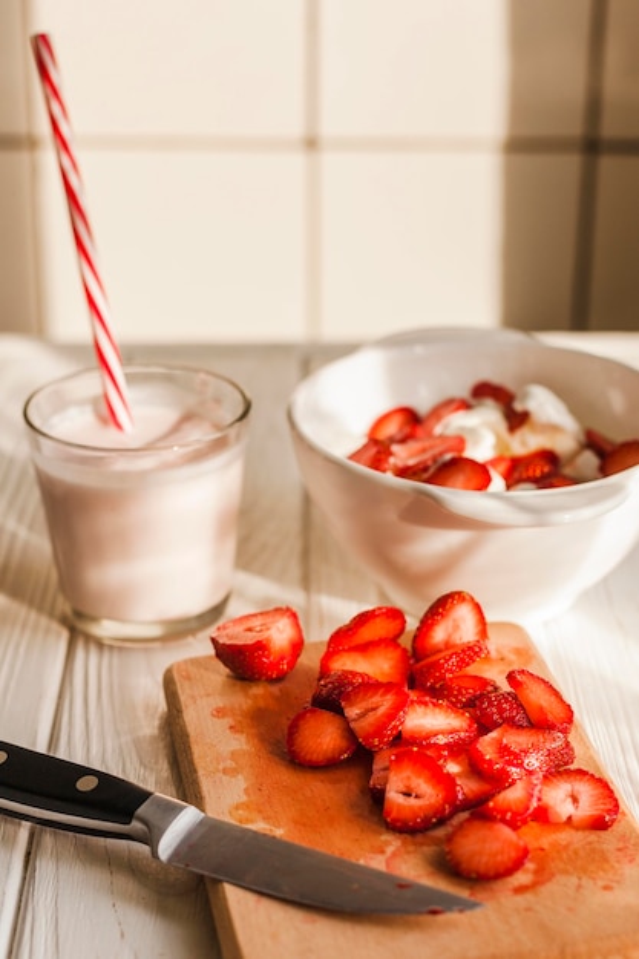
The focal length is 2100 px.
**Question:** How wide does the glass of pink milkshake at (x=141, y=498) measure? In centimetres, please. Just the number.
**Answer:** 6.9

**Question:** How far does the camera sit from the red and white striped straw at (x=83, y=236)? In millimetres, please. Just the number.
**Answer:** 731

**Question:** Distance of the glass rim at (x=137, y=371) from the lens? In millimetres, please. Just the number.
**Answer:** 782

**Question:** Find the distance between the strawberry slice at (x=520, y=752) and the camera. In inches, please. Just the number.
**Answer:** 25.1

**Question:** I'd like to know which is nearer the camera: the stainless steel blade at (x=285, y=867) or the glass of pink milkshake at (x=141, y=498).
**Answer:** stainless steel blade

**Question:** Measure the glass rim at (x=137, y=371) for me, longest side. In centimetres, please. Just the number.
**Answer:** 8.4

